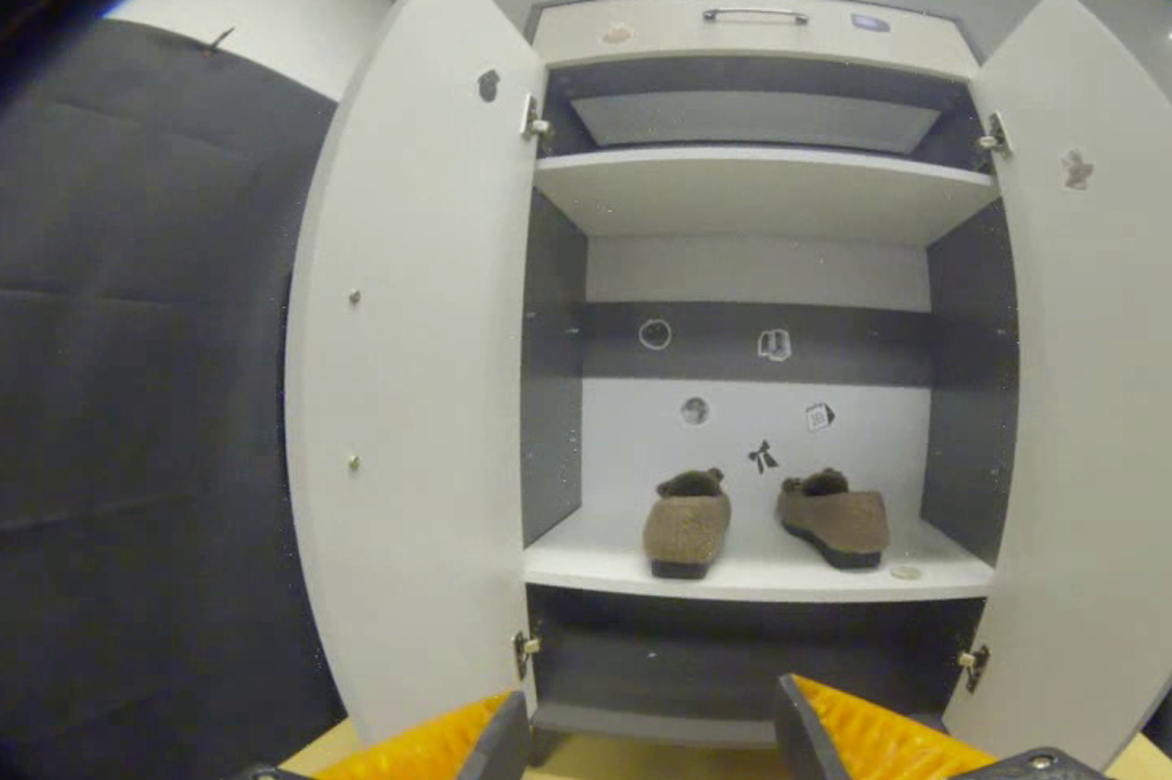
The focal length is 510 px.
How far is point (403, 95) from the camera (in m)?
0.245
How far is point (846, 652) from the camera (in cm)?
71.5
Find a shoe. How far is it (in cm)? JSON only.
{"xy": [687, 515], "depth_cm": 50.2}
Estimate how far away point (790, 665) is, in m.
0.700
